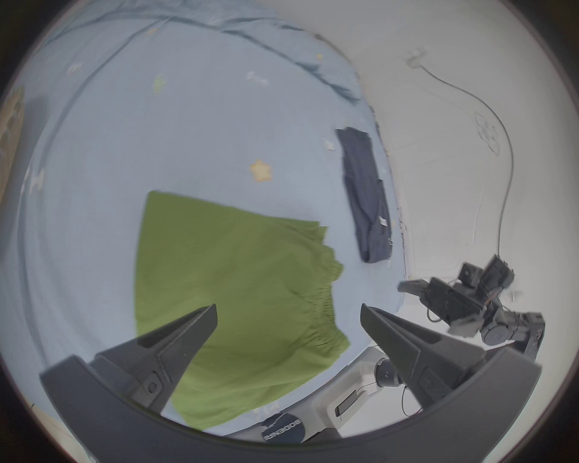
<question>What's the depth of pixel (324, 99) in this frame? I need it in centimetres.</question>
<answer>Somewhere near 40.5 centimetres.</answer>
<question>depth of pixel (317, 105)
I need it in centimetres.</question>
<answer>About 37.3 centimetres.</answer>
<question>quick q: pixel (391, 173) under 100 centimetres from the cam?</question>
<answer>yes</answer>
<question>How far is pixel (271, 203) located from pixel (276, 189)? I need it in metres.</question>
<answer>About 0.027 metres.</answer>
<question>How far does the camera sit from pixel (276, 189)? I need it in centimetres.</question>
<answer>Close to 24.4 centimetres.</answer>
